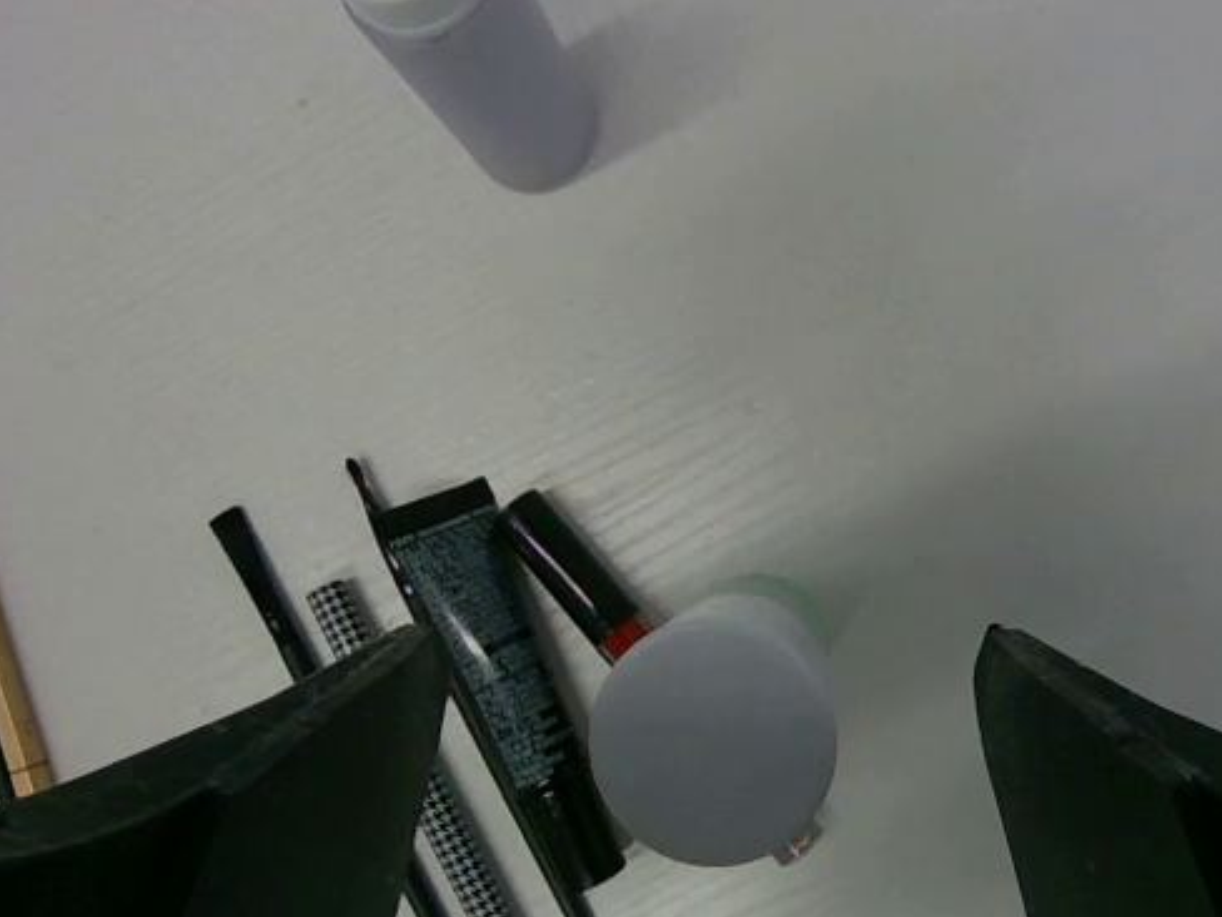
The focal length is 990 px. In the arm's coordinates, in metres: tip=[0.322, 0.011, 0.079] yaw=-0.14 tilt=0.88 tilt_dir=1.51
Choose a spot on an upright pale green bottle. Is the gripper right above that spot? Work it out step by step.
Upright pale green bottle: at (714, 732)
Going straight down, the gripper lands at: (704, 650)
Gap right in the picture ≈ 0.005 m
Gap up in the picture ≈ -0.004 m
Picture right, in the arm's axes = (cos(yaw), sin(yaw)) = (cos(-0.14), sin(-0.14)) = (0.990, -0.140)
Picture up, in the arm's axes = (-sin(yaw), cos(yaw)) = (0.140, 0.990)
Move = gap right × picture right + gap up × picture up = 0.005 × (0.990, -0.140) + (-0.004) × (0.140, 0.990) = (0.004, -0.005) m
New position = tip + move = (0.322, 0.011) + (0.004, -0.005) = (0.326, 0.006) m
Distance to move = √(0.004² + (-0.005)²) = 0.006 m
Lined up (within 0.02 m)? 0.006 < 0.02, so yes
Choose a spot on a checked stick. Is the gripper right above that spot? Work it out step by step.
Checked stick: at (449, 853)
Going straight down, the gripper lands at: (704, 650)
Gap right in the picture ≈ -0.071 m
Gap up in the picture ≈ -0.057 m
Picture right, in the arm's axes = (cos(yaw), sin(yaw)) = (cos(-0.14), sin(-0.14)) = (0.990, -0.140)
Picture up, in the arm's axes = (-sin(yaw), cos(yaw)) = (0.140, 0.990)
Move = gap right × picture right + gap up × picture up = -0.071 × (0.990, -0.140) + (-0.057) × (0.140, 0.990) = (-0.078, -0.046) m
New position = tip + move = (0.322, 0.011) + (-0.078, -0.046) = (0.244, -0.035) m
Distance to move = √((-0.078)² + (-0.046)²) = 0.091 m
Lined up (within 0.02 m)? 0.091 ≥ 0.02, so no
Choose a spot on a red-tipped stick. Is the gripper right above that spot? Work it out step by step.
Red-tipped stick: at (567, 580)
Going straight down, the gripper lands at: (704, 650)
Gap right in the picture ≈ -0.041 m
Gap up in the picture ≈ 0.007 m
Picture right, in the arm's axes = (cos(yaw), sin(yaw)) = (cos(-0.14), sin(-0.14)) = (0.990, -0.140)
Picture up, in the arm's axes = (-sin(yaw), cos(yaw)) = (0.140, 0.990)
Move = gap right × picture right + gap up × picture up = -0.041 × (0.990, -0.140) + 0.007 × (0.140, 0.990) = (-0.040, 0.013) m
New position = tip + move = (0.322, 0.011) + (-0.040, 0.013) = (0.282, 0.024) m
Distance to move = √((-0.040)² + 0.013²) = 0.042 m
Lined up (within 0.02 m)? 0.042 ≥ 0.02, so no
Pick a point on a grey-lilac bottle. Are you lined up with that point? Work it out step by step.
Grey-lilac bottle: at (467, 51)
Going straight down, the gripper lands at: (704, 650)
Gap right in the picture ≈ -0.046 m
Gap up in the picture ≈ 0.106 m
Picture right, in the arm's axes = (cos(yaw), sin(yaw)) = (cos(-0.14), sin(-0.14)) = (0.990, -0.140)
Picture up, in the arm's axes = (-sin(yaw), cos(yaw)) = (0.140, 0.990)
Move = gap right × picture right + gap up × picture up = -0.046 × (0.990, -0.140) + 0.106 × (0.140, 0.990) = (-0.031, 0.111) m
New position = tip + move = (0.322, 0.011) + (-0.031, 0.111) = (0.291, 0.122) m
Distance to move = √((-0.031)² + 0.111²) = 0.115 m
Lined up (within 0.02 m)? 0.115 ≥ 0.02, so no
